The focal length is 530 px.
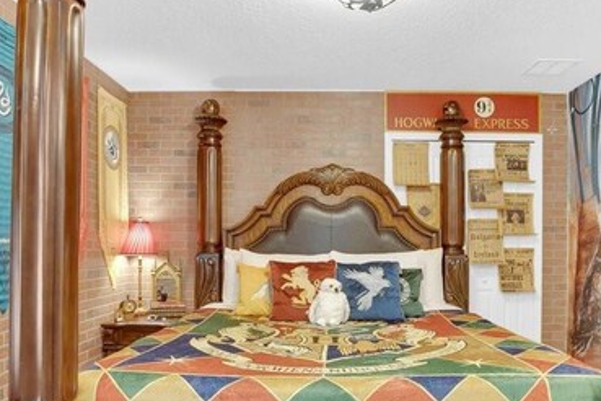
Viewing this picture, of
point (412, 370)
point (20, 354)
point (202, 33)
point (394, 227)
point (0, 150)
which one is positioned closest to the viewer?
point (20, 354)

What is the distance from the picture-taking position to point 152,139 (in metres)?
4.51

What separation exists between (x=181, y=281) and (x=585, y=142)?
345 centimetres

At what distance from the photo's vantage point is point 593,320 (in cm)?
397

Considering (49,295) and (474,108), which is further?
(474,108)

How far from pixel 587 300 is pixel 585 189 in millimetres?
887

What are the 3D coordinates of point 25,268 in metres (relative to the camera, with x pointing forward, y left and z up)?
(1.47, 0.75, -0.19)

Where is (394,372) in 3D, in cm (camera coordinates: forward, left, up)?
(178, -33, -60)

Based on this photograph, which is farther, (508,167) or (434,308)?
(508,167)

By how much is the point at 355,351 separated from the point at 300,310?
1.00m

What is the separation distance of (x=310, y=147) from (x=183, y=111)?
1097mm

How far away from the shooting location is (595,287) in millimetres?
3975

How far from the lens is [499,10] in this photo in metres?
3.01

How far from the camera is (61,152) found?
1.54m

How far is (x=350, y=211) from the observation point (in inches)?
162

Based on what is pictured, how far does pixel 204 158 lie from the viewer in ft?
13.5

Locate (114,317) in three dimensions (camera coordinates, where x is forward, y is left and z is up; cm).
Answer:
(410, 143, -91)

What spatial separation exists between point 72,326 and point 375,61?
9.36ft

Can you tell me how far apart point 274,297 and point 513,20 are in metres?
2.17

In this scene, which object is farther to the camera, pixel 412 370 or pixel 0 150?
pixel 0 150

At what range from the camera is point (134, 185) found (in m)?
4.47

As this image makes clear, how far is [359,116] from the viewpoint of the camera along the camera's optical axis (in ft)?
14.5

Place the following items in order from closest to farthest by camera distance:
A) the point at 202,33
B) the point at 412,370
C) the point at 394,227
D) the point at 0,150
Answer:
1. the point at 412,370
2. the point at 0,150
3. the point at 202,33
4. the point at 394,227
